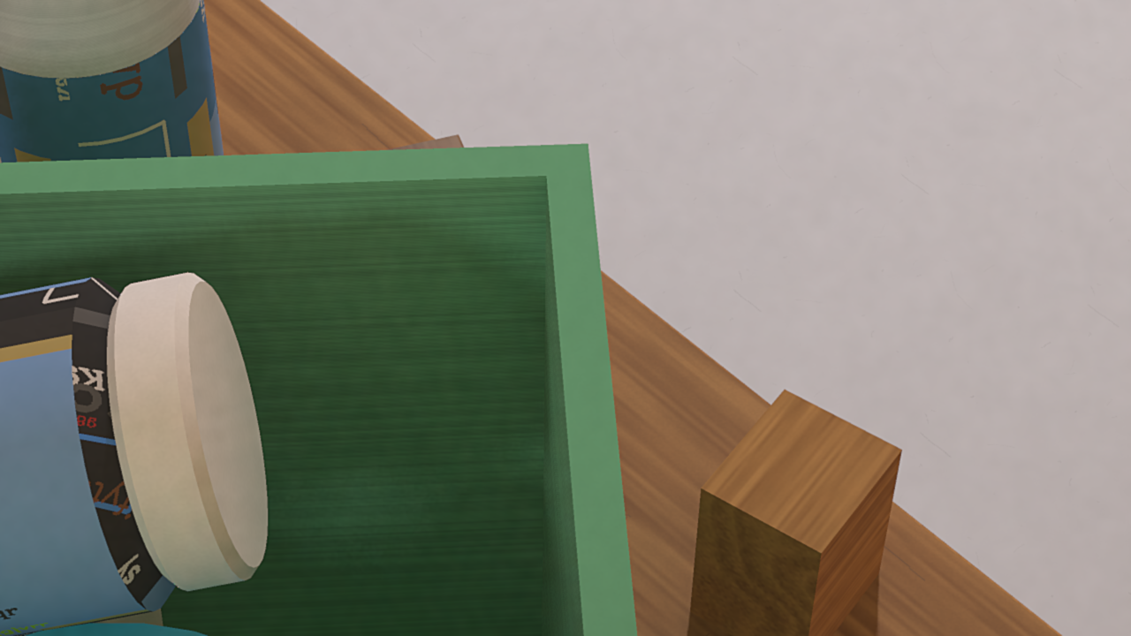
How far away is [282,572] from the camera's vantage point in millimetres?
568

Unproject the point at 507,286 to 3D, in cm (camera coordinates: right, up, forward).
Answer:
(-1.2, 0.7, 49.9)

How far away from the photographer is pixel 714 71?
78.87 inches

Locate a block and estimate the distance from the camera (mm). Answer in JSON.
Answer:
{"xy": [793, 524], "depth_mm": 565}

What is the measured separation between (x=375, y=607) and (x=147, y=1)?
0.16 m

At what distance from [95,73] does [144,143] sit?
2.8 cm

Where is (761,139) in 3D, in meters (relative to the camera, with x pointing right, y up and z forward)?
(0.162, 0.148, 1.947)

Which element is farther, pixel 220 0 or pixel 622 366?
pixel 220 0

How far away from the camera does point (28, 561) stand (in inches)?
16.38

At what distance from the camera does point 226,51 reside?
2.482ft

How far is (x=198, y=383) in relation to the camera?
1.380 feet

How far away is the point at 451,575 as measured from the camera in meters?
0.57

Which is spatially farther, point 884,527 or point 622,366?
point 622,366

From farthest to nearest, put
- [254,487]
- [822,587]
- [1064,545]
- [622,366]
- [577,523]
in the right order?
[1064,545], [622,366], [822,587], [254,487], [577,523]

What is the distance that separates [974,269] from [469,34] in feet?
1.60

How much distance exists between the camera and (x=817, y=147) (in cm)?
194.2

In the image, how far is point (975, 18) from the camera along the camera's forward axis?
6.745 ft

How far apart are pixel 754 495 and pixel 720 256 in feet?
4.23
